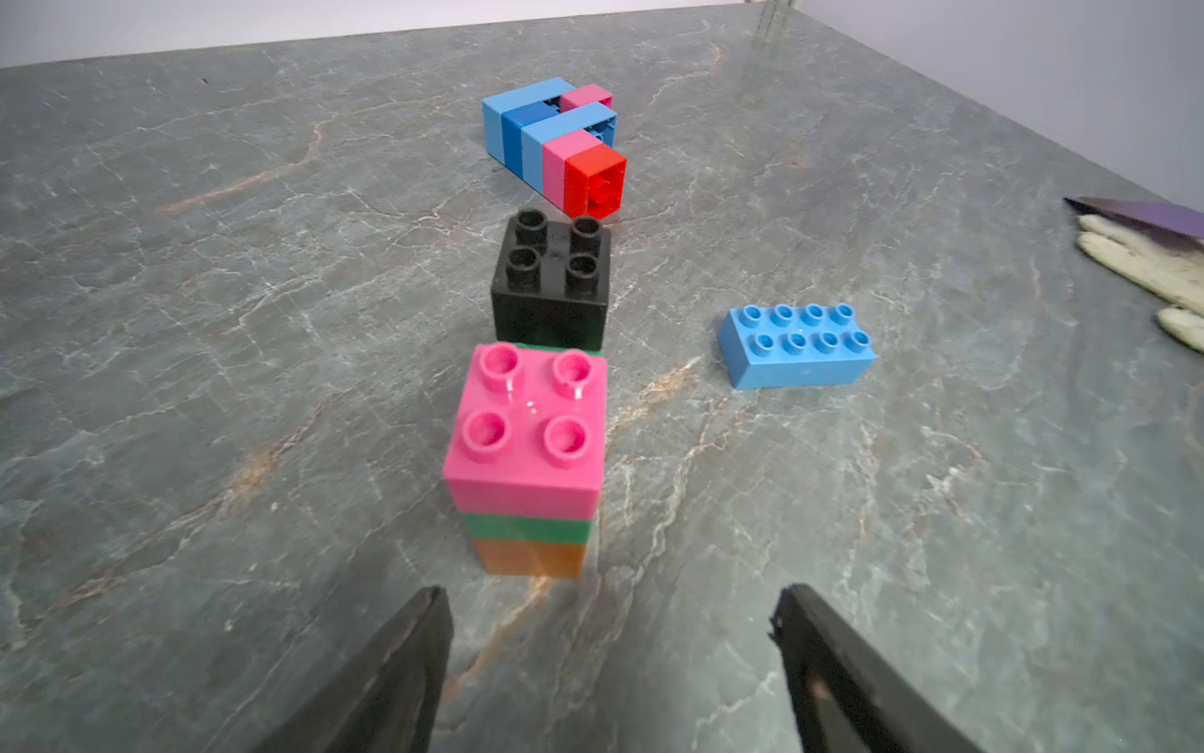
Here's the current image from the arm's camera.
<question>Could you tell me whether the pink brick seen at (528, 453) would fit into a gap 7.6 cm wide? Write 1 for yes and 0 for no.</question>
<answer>1</answer>
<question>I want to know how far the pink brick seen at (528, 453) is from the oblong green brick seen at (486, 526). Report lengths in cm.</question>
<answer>3 cm</answer>
